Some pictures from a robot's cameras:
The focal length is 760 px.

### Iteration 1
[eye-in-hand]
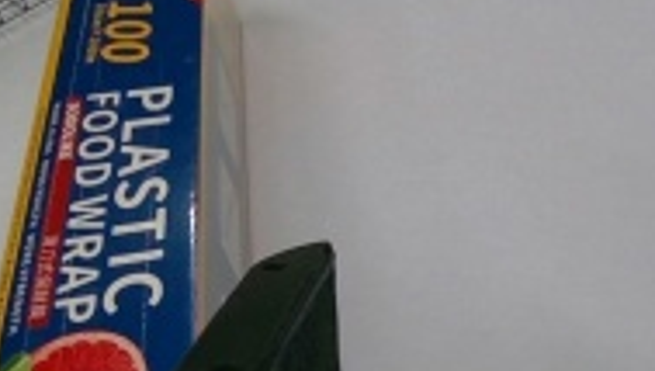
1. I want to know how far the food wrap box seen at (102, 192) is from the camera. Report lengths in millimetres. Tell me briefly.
Looks like 217mm.
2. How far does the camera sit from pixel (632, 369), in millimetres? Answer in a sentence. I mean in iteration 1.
It's roughly 211mm from the lens.
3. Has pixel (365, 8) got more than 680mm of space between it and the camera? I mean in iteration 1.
no

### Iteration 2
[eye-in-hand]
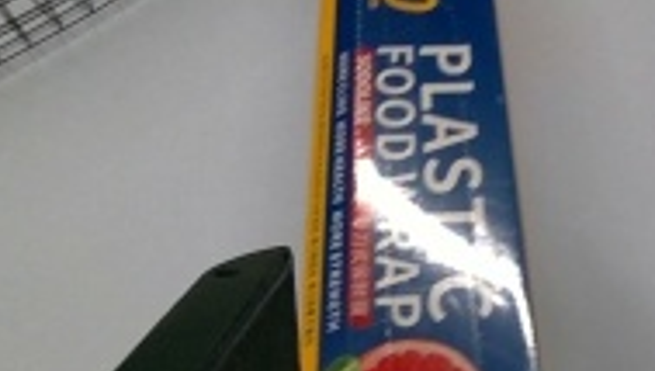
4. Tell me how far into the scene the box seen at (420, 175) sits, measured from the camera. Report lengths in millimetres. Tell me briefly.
182mm or so.
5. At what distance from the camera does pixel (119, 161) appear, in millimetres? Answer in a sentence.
I'd estimate 279mm.

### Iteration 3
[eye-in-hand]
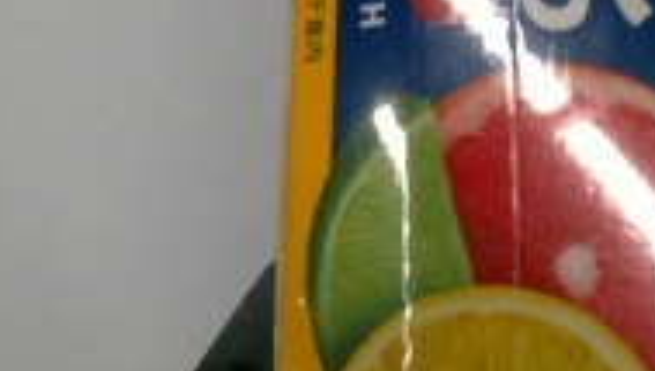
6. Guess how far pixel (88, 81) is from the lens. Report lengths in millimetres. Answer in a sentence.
It's roughly 218mm from the lens.
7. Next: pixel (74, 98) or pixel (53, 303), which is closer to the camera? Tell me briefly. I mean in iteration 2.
Pixel (53, 303), it seems.
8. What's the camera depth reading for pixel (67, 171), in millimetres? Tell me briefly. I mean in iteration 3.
Close to 214mm.

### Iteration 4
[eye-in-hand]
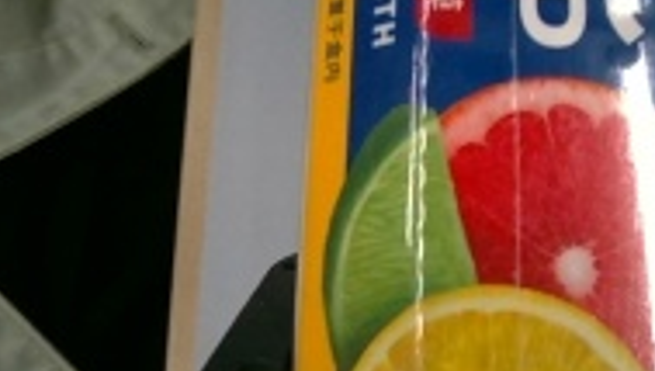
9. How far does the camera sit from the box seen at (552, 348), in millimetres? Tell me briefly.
Somewhere near 64mm.

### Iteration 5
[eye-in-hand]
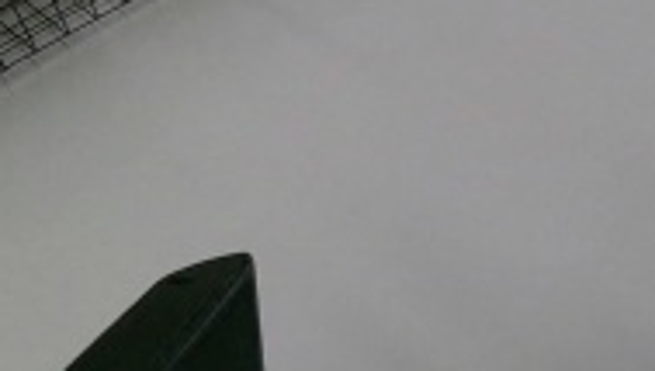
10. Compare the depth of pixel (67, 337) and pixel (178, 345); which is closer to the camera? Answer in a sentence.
Pixel (178, 345) is the nearer one.
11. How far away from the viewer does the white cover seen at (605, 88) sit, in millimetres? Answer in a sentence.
Its depth is about 261mm.
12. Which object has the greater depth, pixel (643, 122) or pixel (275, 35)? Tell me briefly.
Pixel (275, 35).
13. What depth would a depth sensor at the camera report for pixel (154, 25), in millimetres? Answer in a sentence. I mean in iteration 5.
It's 319mm away.
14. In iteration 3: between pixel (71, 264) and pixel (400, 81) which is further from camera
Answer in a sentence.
Pixel (71, 264) is deeper.
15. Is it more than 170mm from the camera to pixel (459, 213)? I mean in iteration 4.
no
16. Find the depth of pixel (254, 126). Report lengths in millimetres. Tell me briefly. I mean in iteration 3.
Depth: 206mm.
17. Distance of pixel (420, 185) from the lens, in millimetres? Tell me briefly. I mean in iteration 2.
Depth: 181mm.
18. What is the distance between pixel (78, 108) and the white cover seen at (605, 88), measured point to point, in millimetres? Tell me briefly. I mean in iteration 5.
Somewhere around 189mm.
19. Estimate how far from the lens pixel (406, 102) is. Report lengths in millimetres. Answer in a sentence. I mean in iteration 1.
It's 307mm away.
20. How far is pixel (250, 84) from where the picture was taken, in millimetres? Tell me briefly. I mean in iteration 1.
Roughly 329mm.
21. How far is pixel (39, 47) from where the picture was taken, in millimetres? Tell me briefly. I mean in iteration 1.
370mm, roughly.
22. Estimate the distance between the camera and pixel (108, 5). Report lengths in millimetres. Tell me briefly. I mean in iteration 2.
330mm from the camera.
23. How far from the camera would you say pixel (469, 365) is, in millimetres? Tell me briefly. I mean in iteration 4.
Approximately 65mm.
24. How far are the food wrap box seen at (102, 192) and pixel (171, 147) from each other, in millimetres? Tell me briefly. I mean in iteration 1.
roughly 22mm
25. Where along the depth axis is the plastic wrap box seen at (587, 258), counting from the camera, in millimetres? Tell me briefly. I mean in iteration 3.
Approximately 66mm.
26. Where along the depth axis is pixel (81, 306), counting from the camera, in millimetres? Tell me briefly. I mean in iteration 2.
About 247mm from the camera.
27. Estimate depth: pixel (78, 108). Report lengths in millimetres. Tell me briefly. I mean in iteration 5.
293mm.
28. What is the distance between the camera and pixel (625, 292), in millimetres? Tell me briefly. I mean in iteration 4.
Somewhere near 65mm.
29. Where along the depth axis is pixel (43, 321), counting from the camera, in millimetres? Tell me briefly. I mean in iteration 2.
246mm or so.
